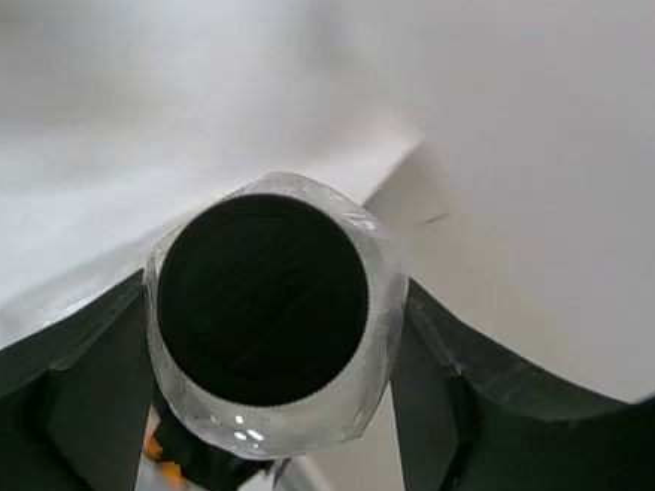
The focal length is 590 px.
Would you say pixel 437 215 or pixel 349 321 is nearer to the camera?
pixel 349 321

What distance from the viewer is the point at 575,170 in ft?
0.702

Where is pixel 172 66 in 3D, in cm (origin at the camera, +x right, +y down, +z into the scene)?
(-7.1, -8.2, 26.0)

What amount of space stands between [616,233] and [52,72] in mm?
217

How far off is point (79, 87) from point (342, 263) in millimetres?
165

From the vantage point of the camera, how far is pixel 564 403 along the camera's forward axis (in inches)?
2.72

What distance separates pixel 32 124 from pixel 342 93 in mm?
216

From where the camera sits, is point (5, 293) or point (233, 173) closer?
point (5, 293)

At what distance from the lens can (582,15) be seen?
7.99 inches

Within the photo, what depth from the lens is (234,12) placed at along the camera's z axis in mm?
258

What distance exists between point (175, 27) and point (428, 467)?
0.211 m

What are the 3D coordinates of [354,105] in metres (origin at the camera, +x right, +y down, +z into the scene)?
(0.019, -0.102, 0.423)

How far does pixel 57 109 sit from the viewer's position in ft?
0.771

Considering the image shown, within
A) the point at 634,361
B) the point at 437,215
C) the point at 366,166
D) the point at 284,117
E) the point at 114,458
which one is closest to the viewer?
the point at 114,458

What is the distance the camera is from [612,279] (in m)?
0.216

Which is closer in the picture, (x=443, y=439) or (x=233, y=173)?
(x=443, y=439)

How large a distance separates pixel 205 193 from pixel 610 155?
0.253 m

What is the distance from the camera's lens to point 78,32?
0.210m

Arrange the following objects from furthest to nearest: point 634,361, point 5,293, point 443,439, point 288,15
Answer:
point 5,293 > point 288,15 > point 634,361 > point 443,439

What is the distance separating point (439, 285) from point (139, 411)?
60.4cm

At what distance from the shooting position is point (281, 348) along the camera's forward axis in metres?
0.124

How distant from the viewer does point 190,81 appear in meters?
0.277

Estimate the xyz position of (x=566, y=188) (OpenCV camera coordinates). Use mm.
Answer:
(87, -21, 218)
